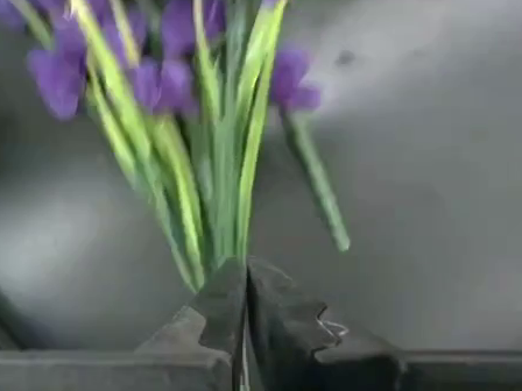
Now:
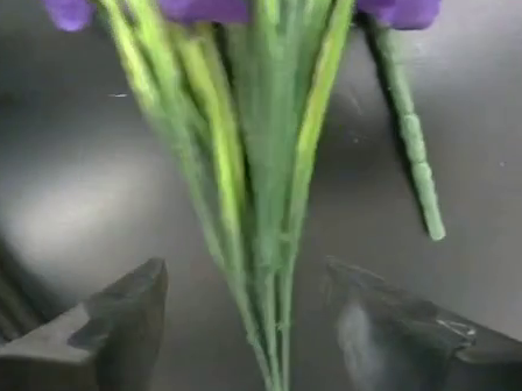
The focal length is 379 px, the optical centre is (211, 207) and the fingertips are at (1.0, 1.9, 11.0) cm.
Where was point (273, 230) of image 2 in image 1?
[225, 255]
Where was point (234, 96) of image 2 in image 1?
[191, 161]
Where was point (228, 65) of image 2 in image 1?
[186, 141]
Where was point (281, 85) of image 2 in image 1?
[225, 149]
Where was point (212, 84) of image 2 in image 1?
[176, 152]
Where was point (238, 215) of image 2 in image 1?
[199, 245]
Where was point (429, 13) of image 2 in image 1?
[316, 102]
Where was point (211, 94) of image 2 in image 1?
[175, 159]
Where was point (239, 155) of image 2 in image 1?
[197, 201]
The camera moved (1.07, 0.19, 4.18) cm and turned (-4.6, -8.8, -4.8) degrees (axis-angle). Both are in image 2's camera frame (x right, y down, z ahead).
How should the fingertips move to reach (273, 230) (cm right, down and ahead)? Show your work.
Match in image 1: (225, 255)
Lens distortion: small
With the camera's turn undone = (225, 255) rotated by (4.6, 8.8, 4.8) degrees = (281, 228)
Parallax in x = 281 - 273 = 8 px, too small to triangulate
Depth ≈ 13.6 cm
Right of the camera = (x - centre x) * depth / focal length = (273 - 211) * 13.6 / 379 = 2.2 cm
Down from the camera = (y - centre y) * depth / focal length = (230 - 207) * 13.6 / 379 = 0.8 cm
From the fingertips = (right, down, depth) - fingertips = (2.2, 0.8, 13.6) - (1.0, 1.9, 11.0) = (1.2, -1.1, 2.6) cm
Between the fingers? no
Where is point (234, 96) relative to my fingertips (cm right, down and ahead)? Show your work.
Match in image 1: (191, 161)
Lens distortion: small
With the camera's turn undone = (191, 161) rotated by (4.6, 8.8, 4.8) degrees = (255, 130)
Parallax in y = 130 - 96 = 34 px
Pixels from centre = 130 - 207 = -77 px
Depth = (focal length * move down - pixels from centre * move ahead) / parallax = (379 * 0.19 - (-77) * 4.18) / 34 = (72.01 - (-321.86)) / 34 = 393.87 / 34 = 11.6 cm
Right of the camera = (x - centre x) * depth / focal length = (234 - 211) * 11.6 / 379 = 0.7 cm
Down from the camera = (y - centre y) * depth / focal length = (96 - 207) * 11.6 / 379 = -3.4 cm
From the fingertips = (right, down, depth) - fingertips = (0.7, -3.4, 11.6) - (1.0, 1.9, 11.0) = (-0.3, -5.3, 0.6) cm
Between the fingers? no
